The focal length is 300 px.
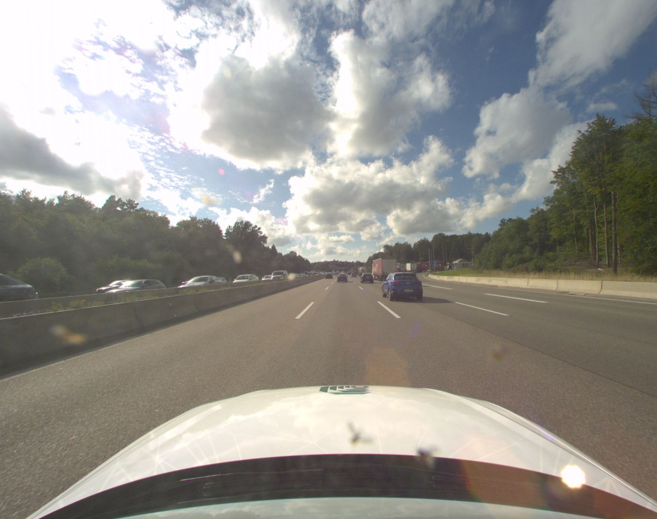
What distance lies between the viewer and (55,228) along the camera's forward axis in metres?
51.1

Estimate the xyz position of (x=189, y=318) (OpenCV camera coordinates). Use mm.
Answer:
(-4950, 2092, 10890)

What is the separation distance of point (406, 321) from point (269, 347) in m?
4.75

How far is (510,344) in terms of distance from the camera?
5930 mm

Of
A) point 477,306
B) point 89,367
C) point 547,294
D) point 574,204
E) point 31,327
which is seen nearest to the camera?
point 89,367

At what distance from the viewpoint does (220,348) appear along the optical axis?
251 inches

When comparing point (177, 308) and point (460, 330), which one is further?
point (177, 308)

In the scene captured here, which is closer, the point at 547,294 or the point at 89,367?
the point at 89,367

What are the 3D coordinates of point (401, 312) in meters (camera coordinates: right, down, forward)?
(2.80, 2.01, 11.26)

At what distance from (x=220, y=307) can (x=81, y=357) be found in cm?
866

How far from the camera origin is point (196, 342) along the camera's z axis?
6.91 meters

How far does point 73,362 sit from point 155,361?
1575mm

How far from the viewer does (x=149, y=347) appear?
21.4ft

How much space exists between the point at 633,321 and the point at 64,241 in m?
66.4

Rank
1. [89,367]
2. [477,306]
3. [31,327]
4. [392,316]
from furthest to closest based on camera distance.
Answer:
[477,306] → [392,316] → [31,327] → [89,367]

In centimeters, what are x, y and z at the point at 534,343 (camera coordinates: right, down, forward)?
(429, 172, 601)

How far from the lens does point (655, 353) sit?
5.05 metres

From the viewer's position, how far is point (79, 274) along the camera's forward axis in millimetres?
45709

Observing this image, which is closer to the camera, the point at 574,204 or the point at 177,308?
the point at 177,308

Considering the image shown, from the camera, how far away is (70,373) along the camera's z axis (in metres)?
4.86

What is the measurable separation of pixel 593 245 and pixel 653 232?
174 ft

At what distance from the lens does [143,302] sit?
9.35m

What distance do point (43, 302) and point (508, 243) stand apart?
89.2 metres
